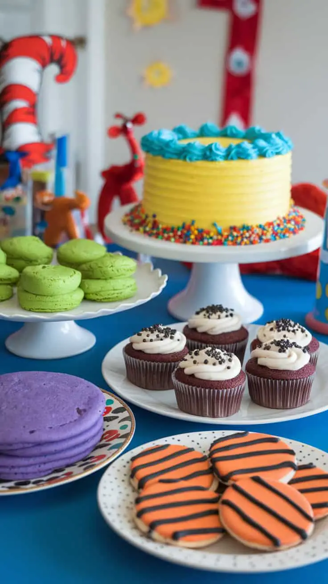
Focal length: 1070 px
In terms of depth, which comes first from the camera: the orange round cookie at (x=265, y=514) or the brown cupcake liner at (x=207, y=399)?
Looks like the orange round cookie.
Less than 200 cm from the camera: is that where the point at (x=2, y=304) is?
Yes.
Is it the case that the chocolate cupcake at (x=209, y=383) lies farther from the camera than the red bird toy at (x=122, y=172)?
No.
Tell me the distance from the viewpoint to the point at (x=188, y=171).
133 cm.
Give the depth of the white cake stand at (x=215, y=264) relative to the camera.
Somewhere near 138 cm.
Which of these two is further from the camera: the point at (x=10, y=384), the yellow frosted cake at (x=216, y=186)?
The yellow frosted cake at (x=216, y=186) sits farther back.
What is the depth value of the point at (x=16, y=348)?
About 124 cm from the camera.
Based on this photo, what's the distance between the brown cupcake liner at (x=207, y=399) and the point at (x=2, y=304)?
~28 cm
